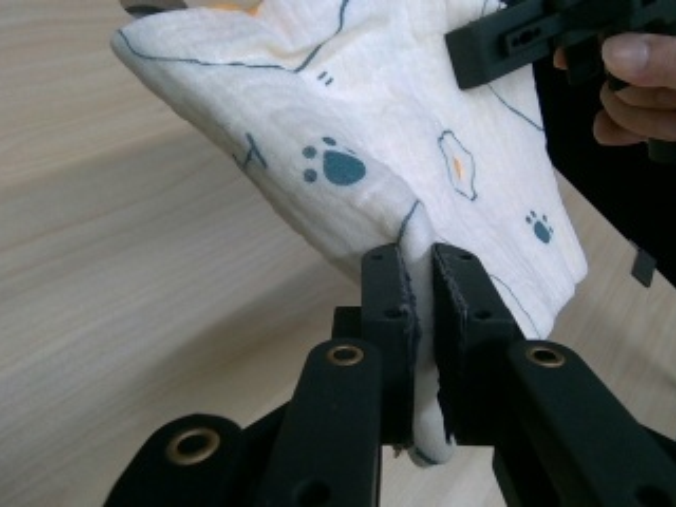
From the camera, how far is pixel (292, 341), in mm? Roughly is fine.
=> 263
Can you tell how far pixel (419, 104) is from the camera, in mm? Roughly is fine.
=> 169
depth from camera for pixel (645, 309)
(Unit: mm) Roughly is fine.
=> 391
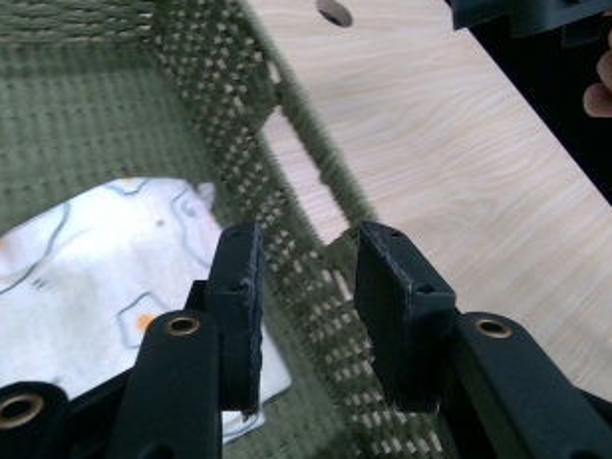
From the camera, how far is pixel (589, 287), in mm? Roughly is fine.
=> 480
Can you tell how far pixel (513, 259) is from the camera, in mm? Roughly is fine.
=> 441
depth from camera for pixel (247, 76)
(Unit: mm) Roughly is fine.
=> 244
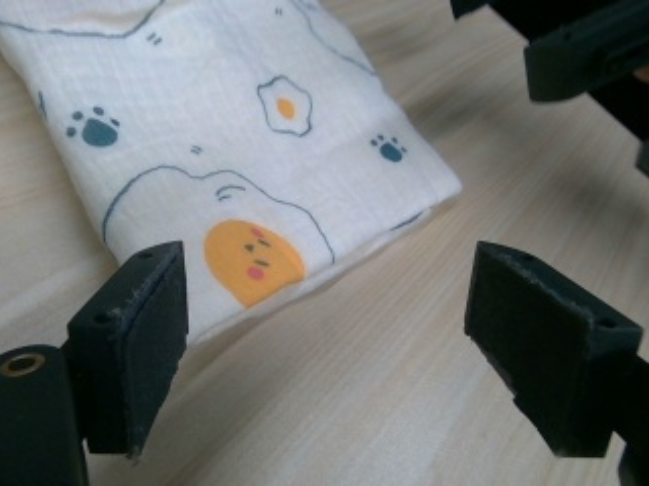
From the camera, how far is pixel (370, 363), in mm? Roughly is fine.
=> 160
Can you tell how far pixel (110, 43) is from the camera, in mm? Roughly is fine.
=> 152
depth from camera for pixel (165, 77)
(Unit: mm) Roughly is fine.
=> 160
